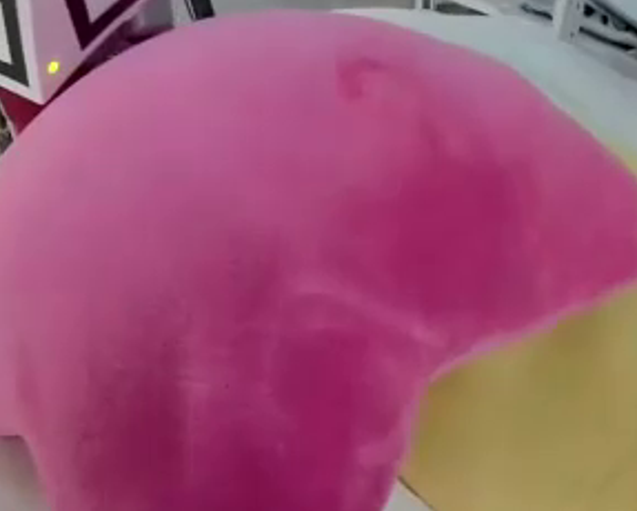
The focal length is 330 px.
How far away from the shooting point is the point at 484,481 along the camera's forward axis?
0.144m

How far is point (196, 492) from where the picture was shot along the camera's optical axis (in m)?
0.045

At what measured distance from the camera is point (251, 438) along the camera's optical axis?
51 mm

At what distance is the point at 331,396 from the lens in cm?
5.7

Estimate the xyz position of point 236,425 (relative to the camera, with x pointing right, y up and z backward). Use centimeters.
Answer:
(-1.3, -2.8, -5.1)

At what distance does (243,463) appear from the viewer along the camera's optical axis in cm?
4.9

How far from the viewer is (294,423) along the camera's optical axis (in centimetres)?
5.4

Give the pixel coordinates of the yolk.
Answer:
(604, 418)

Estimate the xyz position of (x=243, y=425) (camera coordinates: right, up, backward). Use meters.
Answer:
(-0.012, -0.029, -0.051)

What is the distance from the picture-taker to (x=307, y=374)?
0.187 ft

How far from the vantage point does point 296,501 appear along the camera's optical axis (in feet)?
0.161
